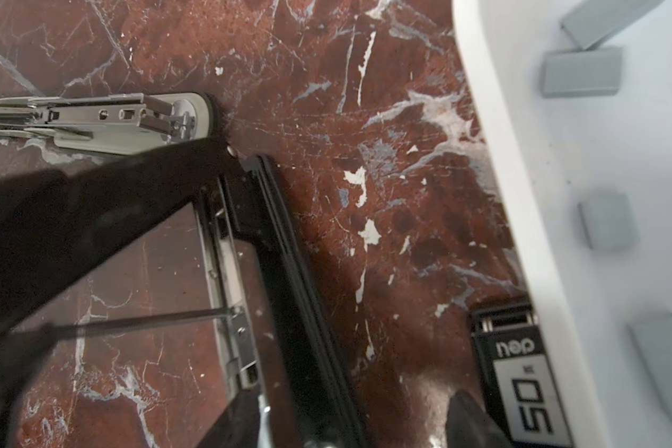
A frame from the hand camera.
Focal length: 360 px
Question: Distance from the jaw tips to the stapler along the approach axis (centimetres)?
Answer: About 5.5 cm, forward only.

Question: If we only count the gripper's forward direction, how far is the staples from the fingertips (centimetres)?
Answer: Approximately 6.4 cm.

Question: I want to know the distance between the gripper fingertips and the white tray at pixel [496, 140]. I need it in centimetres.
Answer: I estimate 7.3 cm.

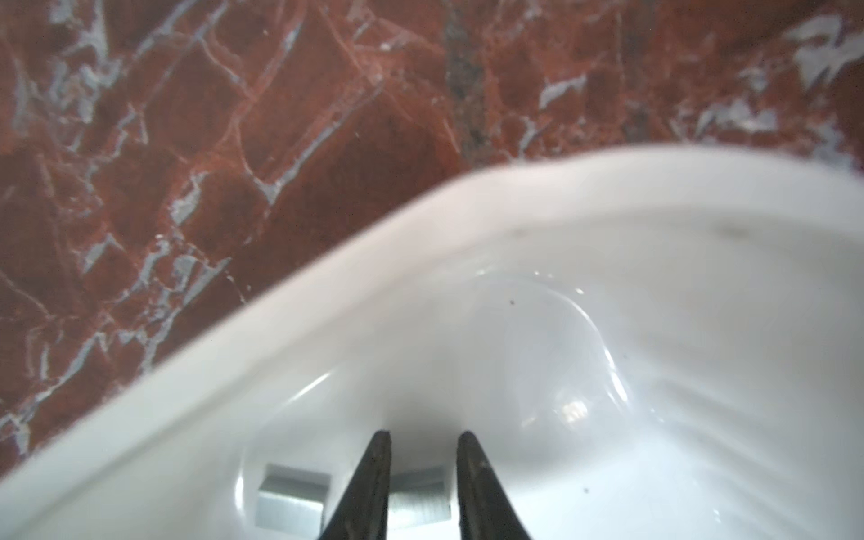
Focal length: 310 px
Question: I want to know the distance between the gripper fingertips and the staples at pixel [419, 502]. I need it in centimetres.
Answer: I estimate 1.9 cm.

